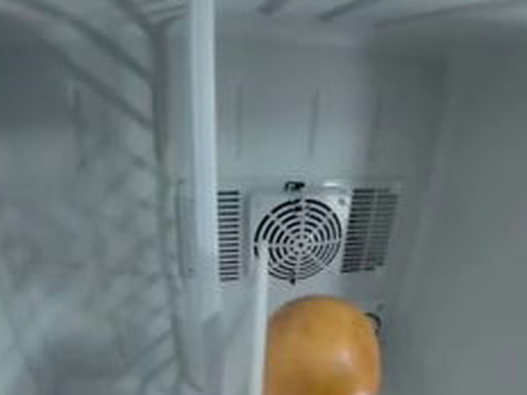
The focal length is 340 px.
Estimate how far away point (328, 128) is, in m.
0.273
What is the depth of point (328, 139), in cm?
27.8
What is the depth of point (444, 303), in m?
0.306
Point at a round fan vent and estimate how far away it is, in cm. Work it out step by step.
Pixel: (303, 228)
Endpoints: (255, 239), (341, 239)
Apparent span = 341 - 255 = 86 px
Physical span ~ 8.3 cm
Distance = focal length * physical span / apparent span = 340 * 8.3 / 86 = 32.8 cm
